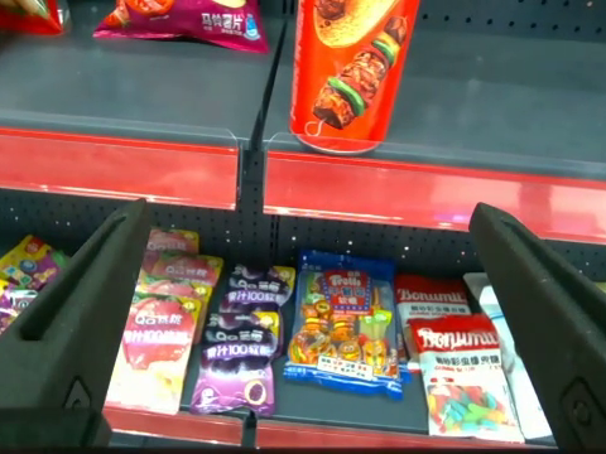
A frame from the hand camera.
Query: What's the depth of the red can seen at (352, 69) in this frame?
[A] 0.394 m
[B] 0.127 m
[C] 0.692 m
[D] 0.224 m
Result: D
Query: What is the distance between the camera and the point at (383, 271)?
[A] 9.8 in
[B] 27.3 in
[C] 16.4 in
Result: B
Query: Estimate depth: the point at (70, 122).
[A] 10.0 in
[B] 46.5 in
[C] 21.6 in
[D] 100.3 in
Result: A
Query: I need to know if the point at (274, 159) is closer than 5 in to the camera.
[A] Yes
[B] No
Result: B
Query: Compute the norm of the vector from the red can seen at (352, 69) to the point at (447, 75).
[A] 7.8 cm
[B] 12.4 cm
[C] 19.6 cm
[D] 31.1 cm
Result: C
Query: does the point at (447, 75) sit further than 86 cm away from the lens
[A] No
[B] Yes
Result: A
